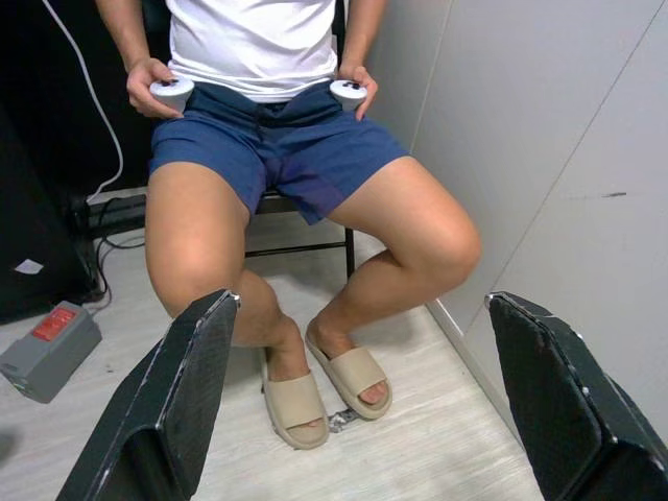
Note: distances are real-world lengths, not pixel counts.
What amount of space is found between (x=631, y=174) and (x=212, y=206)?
1.813ft

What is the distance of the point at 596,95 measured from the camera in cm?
57.5

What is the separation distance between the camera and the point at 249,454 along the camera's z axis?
32.15 inches

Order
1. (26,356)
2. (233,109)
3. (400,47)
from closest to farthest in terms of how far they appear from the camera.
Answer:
1. (233,109)
2. (26,356)
3. (400,47)

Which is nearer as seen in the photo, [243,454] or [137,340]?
[243,454]

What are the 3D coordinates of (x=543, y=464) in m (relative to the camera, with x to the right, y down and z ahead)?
(0.041, 0.044, 0.085)

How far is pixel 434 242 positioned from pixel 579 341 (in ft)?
1.843

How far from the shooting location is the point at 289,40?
0.702 metres

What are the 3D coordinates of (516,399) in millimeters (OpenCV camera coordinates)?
(41, 35, 99)

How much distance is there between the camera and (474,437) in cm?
90.2

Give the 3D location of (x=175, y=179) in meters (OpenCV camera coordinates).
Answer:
(-0.224, -0.094, 0.582)

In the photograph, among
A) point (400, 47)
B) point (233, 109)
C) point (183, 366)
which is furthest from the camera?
point (400, 47)

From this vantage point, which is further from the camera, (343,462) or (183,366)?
(343,462)

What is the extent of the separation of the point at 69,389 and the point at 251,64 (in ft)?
2.443

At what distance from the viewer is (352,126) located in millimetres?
740

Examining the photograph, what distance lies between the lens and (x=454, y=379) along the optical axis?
991mm

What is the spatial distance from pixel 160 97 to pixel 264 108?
0.160 meters

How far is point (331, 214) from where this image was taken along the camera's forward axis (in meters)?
0.742

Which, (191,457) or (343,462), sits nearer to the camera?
(191,457)

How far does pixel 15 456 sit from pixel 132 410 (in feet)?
3.183

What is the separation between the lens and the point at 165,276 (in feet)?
1.649

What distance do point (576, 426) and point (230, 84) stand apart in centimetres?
73.6

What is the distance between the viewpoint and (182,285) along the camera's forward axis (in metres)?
0.501
